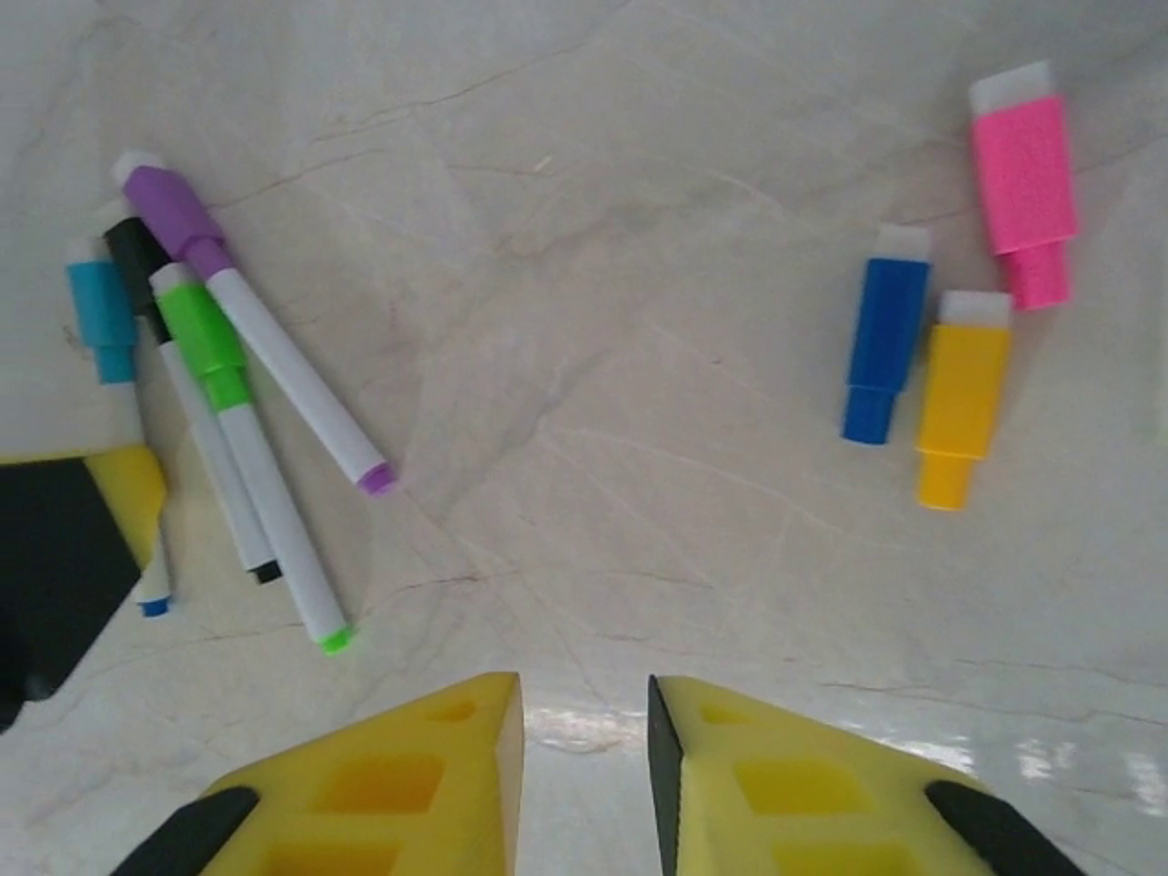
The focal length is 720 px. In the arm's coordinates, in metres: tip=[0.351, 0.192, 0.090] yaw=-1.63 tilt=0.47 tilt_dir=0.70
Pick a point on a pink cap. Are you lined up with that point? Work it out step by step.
Pink cap: at (1022, 174)
Going straight down, the gripper lands at: (696, 554)
Offset right in the image: about 0.059 m
Offset up in the image: about 0.077 m
Image right, in the arm's axes = (cos(yaw), sin(yaw)) = (cos(-1.63), sin(-1.63)) = (-0.059, -0.998)
Image up, in the arm's axes = (-sin(yaw), cos(yaw)) = (0.998, -0.059)
Move = offset right * image right + offset up * image up = 0.059 * (-0.059, -0.998) + 0.077 * (0.998, -0.059) = (0.073, -0.063) m
Target = tip + move = (0.351, 0.192) + (0.073, -0.063) = (0.424, 0.129) m
Length of the move = sqrt(0.073^2 + (-0.063)^2) = 0.096 m
Lined up (within 0.02 m)? 0.096 >= 0.02, so no
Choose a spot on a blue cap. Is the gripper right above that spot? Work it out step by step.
Blue cap: at (886, 347)
Going straight down, the gripper lands at: (696, 554)
Offset right in the image: about 0.037 m
Offset up in the image: about 0.047 m
Image right, in the arm's axes = (cos(yaw), sin(yaw)) = (cos(-1.63), sin(-1.63)) = (-0.059, -0.998)
Image up, in the arm's axes = (-sin(yaw), cos(yaw)) = (0.998, -0.059)
Move = offset right * image right + offset up * image up = 0.037 * (-0.059, -0.998) + 0.047 * (0.998, -0.059) = (0.045, -0.040) m
Target = tip + move = (0.351, 0.192) + (0.045, -0.040) = (0.396, 0.152) m
Length of the move = sqrt(0.045^2 + (-0.040)^2) = 0.060 m
Lined up (within 0.02 m)? 0.060 >= 0.02, so no
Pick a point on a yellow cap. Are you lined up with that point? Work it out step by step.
Yellow cap: at (960, 393)
Going straight down, the gripper lands at: (696, 554)
Offset right in the image: about 0.051 m
Offset up in the image: about 0.038 m
Image right, in the arm's axes = (cos(yaw), sin(yaw)) = (cos(-1.63), sin(-1.63)) = (-0.059, -0.998)
Image up, in the arm's axes = (-sin(yaw), cos(yaw)) = (0.998, -0.059)
Move = offset right * image right + offset up * image up = 0.051 * (-0.059, -0.998) + 0.038 * (0.998, -0.059) = (0.035, -0.053) m
Target = tip + move = (0.351, 0.192) + (0.035, -0.053) = (0.386, 0.139) m
Length of the move = sqrt(0.035^2 + (-0.053)^2) = 0.064 m
Lined up (within 0.02 m)? 0.064 >= 0.02, so no
